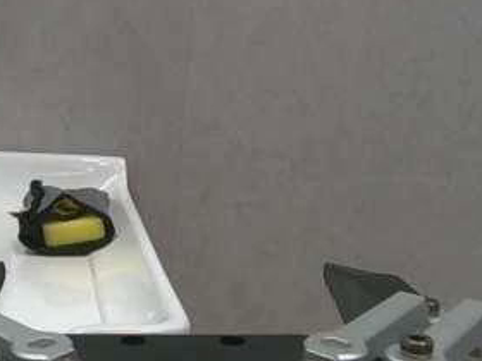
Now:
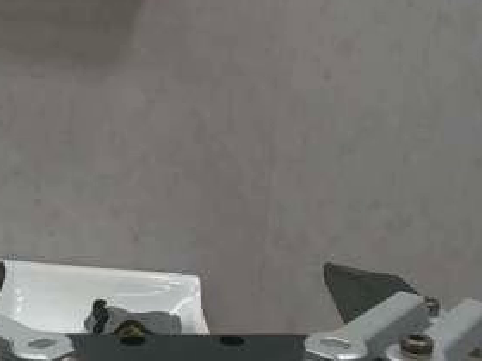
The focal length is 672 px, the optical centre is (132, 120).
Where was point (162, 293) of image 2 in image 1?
[92, 171]
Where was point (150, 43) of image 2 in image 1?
out of view
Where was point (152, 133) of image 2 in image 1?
[79, 29]
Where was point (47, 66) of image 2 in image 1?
out of view
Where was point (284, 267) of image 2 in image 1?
[200, 148]
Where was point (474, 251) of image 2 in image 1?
[362, 130]
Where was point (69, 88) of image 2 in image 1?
out of view
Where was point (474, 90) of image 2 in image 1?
out of view
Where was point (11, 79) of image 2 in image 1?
out of view
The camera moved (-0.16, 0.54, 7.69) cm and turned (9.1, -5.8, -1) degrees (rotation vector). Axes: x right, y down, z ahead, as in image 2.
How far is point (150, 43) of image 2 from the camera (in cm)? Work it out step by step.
Match in image 1: out of view, so can't triangulate
Depth ≈ 80.2 cm
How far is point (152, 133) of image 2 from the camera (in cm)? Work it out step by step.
Match in image 1: (79, 29)
Lens distortion: small
Without the rotation = (79, 29) rotated by (-9.1, 5.8, 1) degrees = (148, 136)
Disparity in x = 148 - 152 = -4 px, too small to triangulate
Depth ≈ 80.3 cm
